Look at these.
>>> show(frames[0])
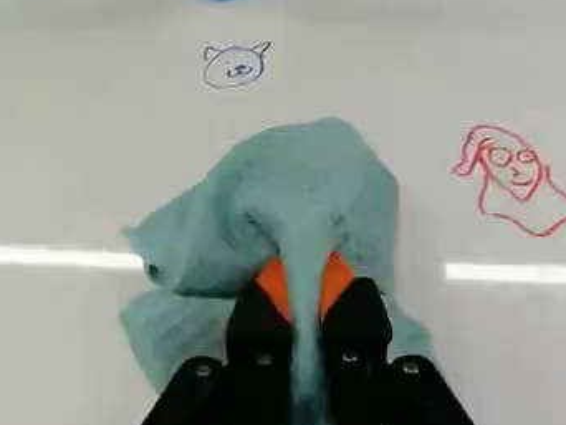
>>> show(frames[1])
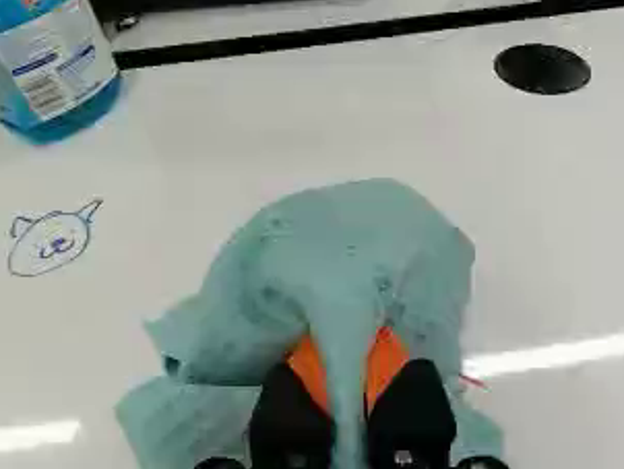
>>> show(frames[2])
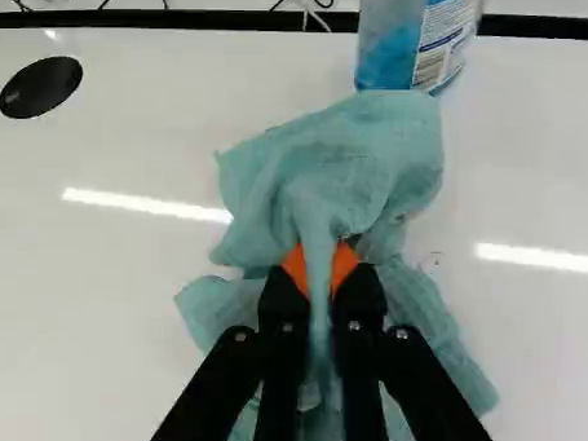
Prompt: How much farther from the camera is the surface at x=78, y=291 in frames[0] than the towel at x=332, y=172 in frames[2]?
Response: 3.7 inches

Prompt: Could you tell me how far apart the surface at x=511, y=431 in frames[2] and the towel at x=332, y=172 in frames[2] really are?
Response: approximately 6.7 inches

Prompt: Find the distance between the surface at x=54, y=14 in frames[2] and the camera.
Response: approximately 15.2 inches

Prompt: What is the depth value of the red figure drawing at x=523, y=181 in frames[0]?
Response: approximately 10.8 inches

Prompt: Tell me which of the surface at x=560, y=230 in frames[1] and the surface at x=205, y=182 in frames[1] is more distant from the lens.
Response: the surface at x=205, y=182 in frames[1]

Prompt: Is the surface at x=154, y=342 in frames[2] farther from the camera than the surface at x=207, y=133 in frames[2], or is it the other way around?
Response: the surface at x=207, y=133 in frames[2]

